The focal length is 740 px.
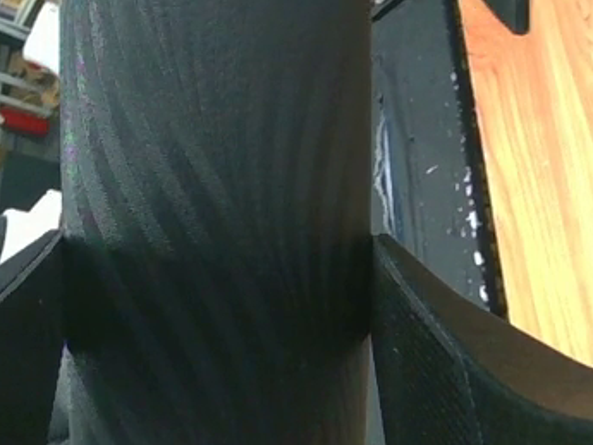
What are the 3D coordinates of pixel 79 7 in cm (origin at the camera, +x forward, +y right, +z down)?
(12.4, -3.8, -3.7)

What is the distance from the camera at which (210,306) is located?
123mm

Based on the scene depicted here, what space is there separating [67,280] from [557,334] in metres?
0.282

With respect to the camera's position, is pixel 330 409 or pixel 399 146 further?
pixel 399 146

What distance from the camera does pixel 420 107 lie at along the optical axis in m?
0.473

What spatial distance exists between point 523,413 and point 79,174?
8.6 centimetres

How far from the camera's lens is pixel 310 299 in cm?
12.9

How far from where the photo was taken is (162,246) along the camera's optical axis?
0.123 m

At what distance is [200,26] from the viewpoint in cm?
12.2

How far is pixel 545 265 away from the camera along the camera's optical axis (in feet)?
1.221

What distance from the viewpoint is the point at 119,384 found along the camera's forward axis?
0.126 meters

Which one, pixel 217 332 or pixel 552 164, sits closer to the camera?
pixel 217 332

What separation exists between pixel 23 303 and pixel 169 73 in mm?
44

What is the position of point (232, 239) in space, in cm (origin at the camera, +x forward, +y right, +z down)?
(12.5, -1.1, 0.3)

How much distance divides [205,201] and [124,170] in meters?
0.015

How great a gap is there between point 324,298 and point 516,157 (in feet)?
0.970

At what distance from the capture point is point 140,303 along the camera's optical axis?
0.123 metres

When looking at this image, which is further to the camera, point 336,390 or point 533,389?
point 336,390

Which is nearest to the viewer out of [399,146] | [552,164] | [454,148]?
[552,164]

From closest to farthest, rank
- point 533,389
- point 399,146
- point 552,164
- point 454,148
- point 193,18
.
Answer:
1. point 533,389
2. point 193,18
3. point 552,164
4. point 454,148
5. point 399,146

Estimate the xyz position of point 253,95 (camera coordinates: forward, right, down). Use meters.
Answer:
(0.125, -0.007, -0.022)

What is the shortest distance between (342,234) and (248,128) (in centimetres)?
2.6

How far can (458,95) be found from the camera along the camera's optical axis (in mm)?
447
